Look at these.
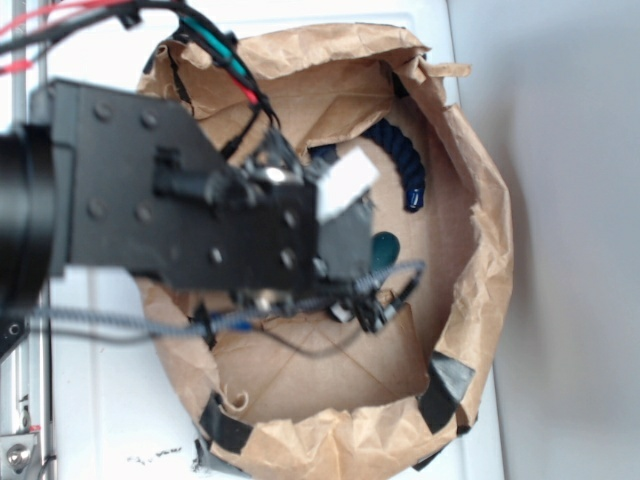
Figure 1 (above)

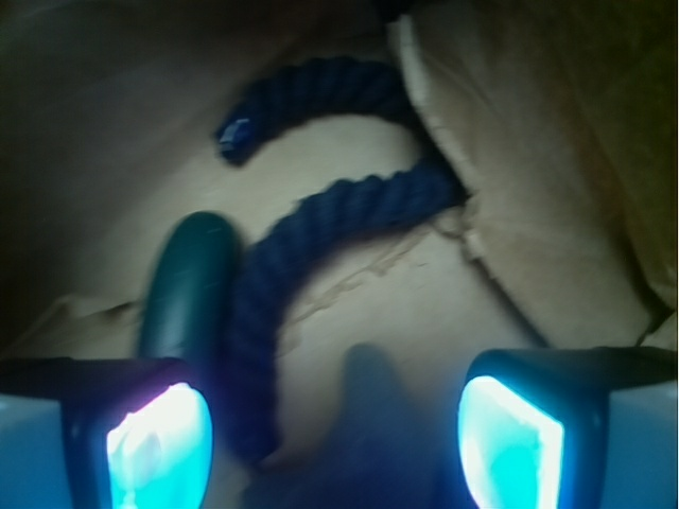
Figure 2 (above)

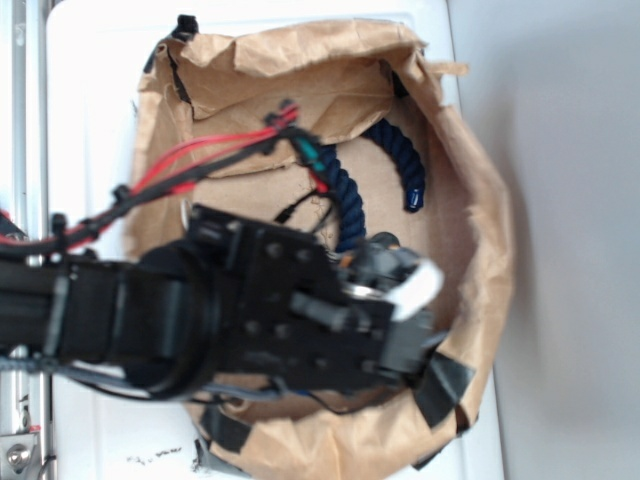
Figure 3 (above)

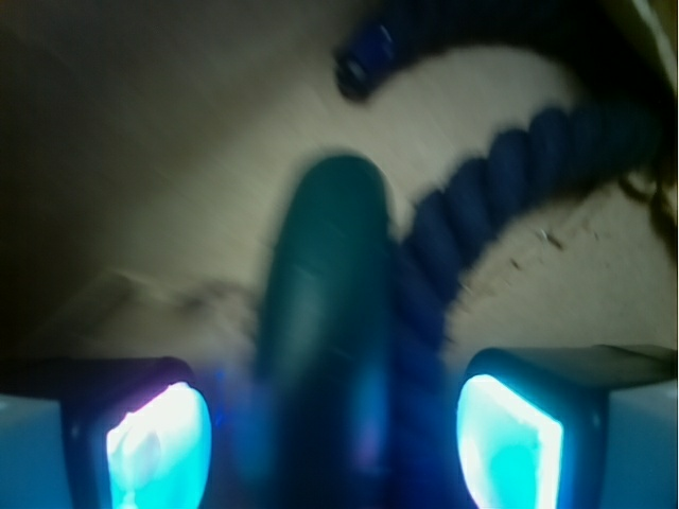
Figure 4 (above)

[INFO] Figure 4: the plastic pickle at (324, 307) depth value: 56 millimetres
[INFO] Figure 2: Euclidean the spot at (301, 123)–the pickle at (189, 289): 76 millimetres
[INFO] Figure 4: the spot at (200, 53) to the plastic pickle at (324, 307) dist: 64 millimetres
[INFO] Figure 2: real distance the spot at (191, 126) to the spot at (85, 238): 54 millimetres
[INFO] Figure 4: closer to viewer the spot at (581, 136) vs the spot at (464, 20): the spot at (581, 136)
